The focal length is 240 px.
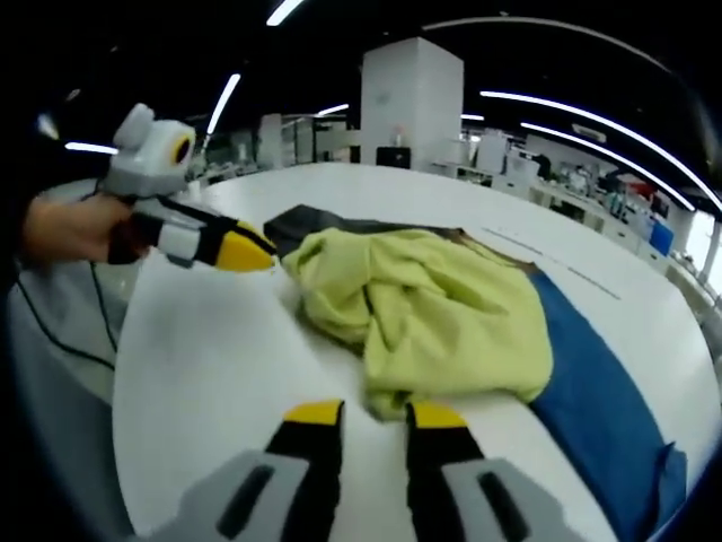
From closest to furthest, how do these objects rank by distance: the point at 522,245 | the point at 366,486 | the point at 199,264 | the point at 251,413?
the point at 366,486 < the point at 251,413 < the point at 199,264 < the point at 522,245

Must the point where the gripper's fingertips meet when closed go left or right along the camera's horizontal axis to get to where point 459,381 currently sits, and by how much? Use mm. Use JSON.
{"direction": "right", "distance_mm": 39}

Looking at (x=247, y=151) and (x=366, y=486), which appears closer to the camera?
(x=366, y=486)

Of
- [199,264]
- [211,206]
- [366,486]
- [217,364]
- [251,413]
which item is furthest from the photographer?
[211,206]

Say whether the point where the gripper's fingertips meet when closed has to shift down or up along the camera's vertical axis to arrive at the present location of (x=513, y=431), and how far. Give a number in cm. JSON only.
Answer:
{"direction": "down", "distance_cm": 2.7}

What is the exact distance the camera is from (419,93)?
204.2cm

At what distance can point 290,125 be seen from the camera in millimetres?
4453

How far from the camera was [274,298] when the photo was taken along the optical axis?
0.693 feet

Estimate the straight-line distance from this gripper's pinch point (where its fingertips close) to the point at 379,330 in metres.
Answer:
0.040

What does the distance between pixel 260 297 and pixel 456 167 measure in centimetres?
295.1

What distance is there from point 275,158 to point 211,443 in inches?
236.68

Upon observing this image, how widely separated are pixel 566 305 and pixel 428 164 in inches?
113.85

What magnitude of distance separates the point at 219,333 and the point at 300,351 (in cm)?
8.2

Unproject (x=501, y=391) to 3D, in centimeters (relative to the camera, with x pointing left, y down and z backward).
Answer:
(-8.4, 6.5, -12.6)

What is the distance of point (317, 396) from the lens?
131 millimetres

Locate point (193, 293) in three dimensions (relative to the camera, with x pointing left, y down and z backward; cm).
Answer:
(20.8, 0.3, -22.1)

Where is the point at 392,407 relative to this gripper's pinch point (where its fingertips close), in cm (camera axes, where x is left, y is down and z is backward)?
(-0.1, 1.1, 0.5)

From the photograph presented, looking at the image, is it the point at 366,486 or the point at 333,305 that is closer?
the point at 366,486

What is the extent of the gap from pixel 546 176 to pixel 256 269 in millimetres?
5833

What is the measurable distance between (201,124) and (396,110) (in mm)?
4546

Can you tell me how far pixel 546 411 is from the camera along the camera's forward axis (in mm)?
108

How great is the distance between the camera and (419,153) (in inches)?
96.14

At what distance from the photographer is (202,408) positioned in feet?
0.374

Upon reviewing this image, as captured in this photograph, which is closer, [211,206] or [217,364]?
[217,364]

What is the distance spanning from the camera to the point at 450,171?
8.810 ft

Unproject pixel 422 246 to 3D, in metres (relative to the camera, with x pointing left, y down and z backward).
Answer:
(-0.046, -0.039, -0.207)

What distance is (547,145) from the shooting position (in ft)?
11.927
